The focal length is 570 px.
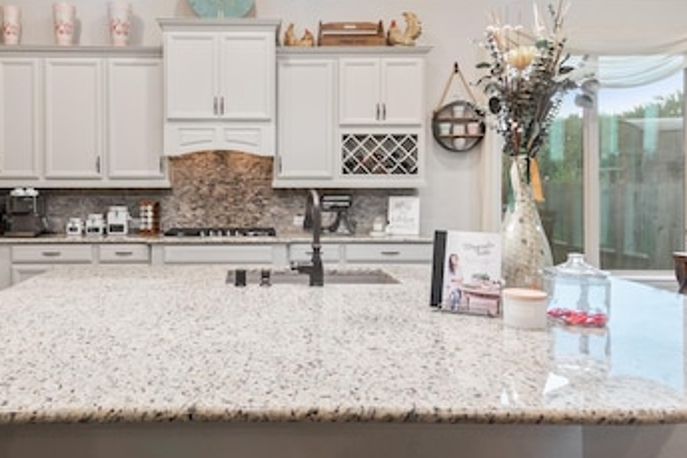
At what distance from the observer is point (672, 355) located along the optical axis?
1453mm

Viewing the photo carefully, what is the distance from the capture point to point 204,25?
157 inches

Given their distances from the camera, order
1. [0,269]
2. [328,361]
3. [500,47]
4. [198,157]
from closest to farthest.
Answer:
[328,361], [500,47], [0,269], [198,157]

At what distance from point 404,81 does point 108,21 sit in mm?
2373

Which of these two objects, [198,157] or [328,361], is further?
[198,157]

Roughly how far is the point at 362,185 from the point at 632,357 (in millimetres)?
3126

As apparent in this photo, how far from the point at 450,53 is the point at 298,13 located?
1270 millimetres

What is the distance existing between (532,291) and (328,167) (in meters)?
2.88

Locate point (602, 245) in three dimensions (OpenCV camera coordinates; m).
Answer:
(2.10, 0.09, 5.29)

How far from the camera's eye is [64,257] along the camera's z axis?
3.95m

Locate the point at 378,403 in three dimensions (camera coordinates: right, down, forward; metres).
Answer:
(0.05, 0.29, 1.06)

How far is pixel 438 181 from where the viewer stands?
4.85m

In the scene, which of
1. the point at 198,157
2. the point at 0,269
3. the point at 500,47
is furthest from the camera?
the point at 198,157

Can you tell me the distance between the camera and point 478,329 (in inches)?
63.5

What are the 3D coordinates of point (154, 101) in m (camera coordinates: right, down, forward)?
(-1.45, -0.98, 4.15)

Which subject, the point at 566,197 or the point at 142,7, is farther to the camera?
the point at 566,197

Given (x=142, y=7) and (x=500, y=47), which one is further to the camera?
(x=142, y=7)

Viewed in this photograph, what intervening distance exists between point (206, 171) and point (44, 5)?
74.6 inches

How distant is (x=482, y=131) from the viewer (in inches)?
187

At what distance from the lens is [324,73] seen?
4310mm

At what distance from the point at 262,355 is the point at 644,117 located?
4.91 metres

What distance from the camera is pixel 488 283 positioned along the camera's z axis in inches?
68.9

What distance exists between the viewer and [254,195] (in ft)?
15.2
